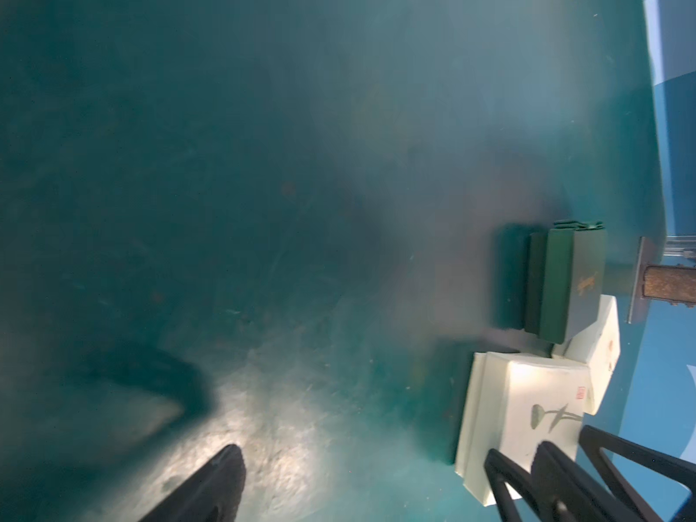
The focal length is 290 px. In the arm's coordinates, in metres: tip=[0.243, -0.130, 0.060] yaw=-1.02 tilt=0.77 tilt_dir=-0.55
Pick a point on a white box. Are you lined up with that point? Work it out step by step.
White box: at (525, 397)
Spot straight below the gripper: (318, 385)
Error right in the picture ~ 0.123 m
Error up in the picture ~ -0.036 m
Picture right, in the arm's axes = (cos(yaw), sin(yaw)) = (cos(-1.02), sin(-1.02)) = (0.523, -0.852)
Picture up, in the arm's axes = (-sin(yaw), cos(yaw)) = (0.852, 0.523)
Move = error right * picture right + error up * picture up = 0.123 * (0.523, -0.852) + (-0.036) * (0.852, 0.523) = (0.034, -0.124) m
Target = tip + move = (0.243, -0.130) + (0.034, -0.124) = (0.277, -0.254) m
Length of the move = sqrt(0.034**2 + (-0.124)**2) = 0.129 m
Lined up (within 0.02 m)? 0.129 >= 0.02, so no
